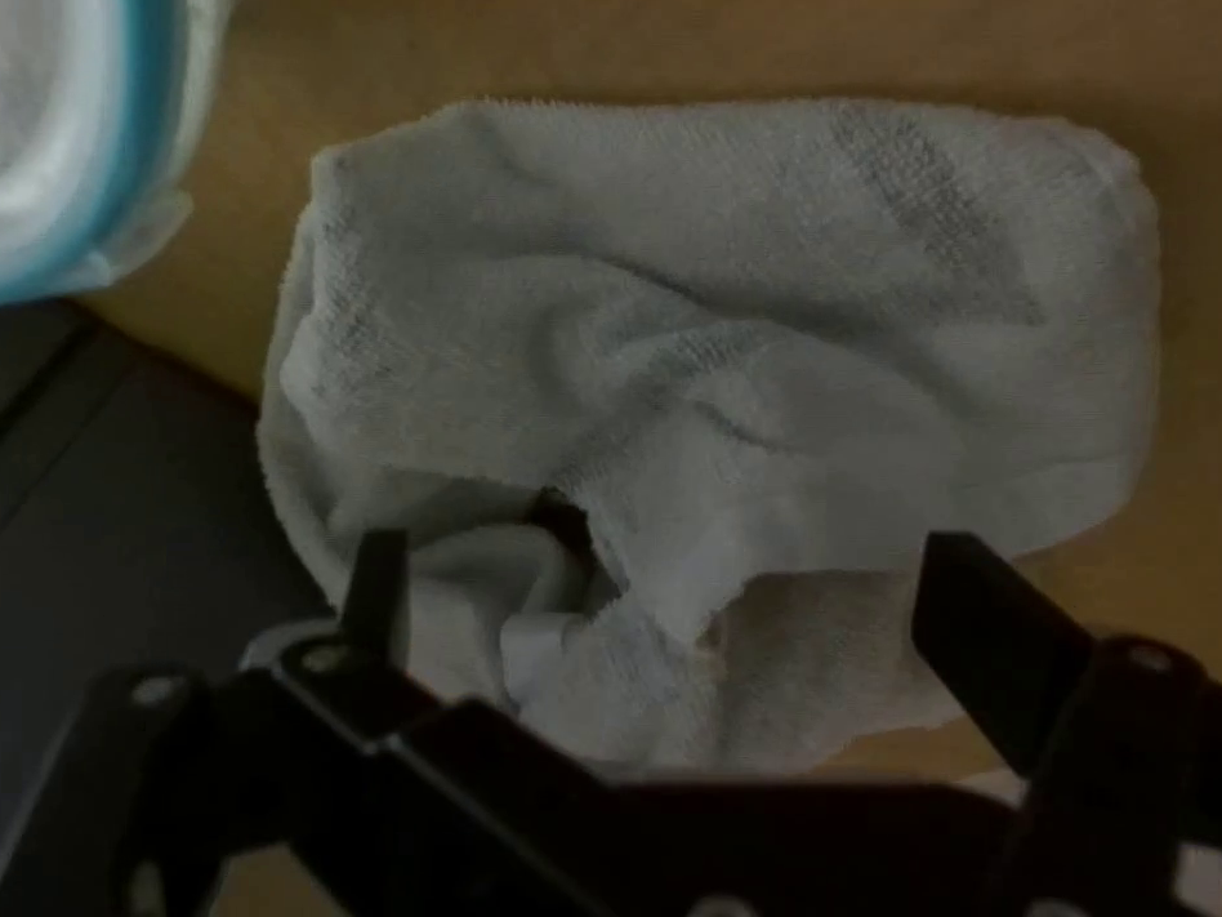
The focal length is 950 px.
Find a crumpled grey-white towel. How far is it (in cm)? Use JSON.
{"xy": [708, 324], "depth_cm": 18.0}
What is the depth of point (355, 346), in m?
0.176
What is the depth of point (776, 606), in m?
0.188
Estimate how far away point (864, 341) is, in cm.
18.1
